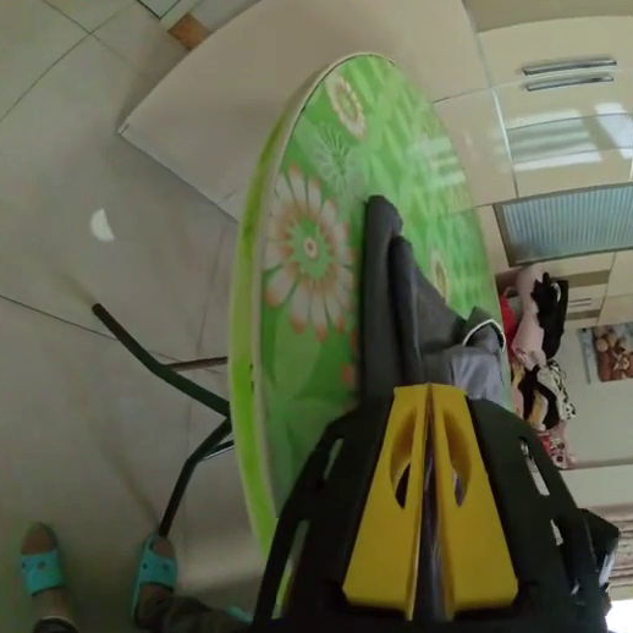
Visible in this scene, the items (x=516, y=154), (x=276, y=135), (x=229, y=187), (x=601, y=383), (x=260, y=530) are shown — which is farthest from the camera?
(x=601, y=383)

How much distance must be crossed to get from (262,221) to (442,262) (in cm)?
31.8

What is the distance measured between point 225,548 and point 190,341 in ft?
2.35

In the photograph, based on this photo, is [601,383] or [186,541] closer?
[186,541]

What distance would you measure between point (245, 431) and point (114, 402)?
0.94 meters

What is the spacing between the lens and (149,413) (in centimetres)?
98.1

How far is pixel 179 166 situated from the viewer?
1145mm

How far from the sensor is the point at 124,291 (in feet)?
3.27

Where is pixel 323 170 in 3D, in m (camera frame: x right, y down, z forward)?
(0.000, -0.092, 0.213)

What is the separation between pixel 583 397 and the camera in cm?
177.4

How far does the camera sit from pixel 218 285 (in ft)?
4.30

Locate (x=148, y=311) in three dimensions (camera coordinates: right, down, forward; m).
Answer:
(-0.535, -0.036, 1.067)

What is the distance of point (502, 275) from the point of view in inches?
55.94

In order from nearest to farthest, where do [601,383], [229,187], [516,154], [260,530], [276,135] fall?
1. [260,530]
2. [276,135]
3. [516,154]
4. [229,187]
5. [601,383]

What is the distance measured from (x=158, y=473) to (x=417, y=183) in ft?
3.35

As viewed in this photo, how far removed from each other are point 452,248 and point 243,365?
437 millimetres

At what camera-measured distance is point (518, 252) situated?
4.131 feet

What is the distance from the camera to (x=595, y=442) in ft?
5.26

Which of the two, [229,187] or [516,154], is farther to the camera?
[229,187]

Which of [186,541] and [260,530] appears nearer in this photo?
[260,530]

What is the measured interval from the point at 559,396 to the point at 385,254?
1907 millimetres

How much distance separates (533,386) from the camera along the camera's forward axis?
162.2cm

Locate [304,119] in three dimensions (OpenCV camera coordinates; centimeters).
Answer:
(-1.4, -12.3, 20.5)
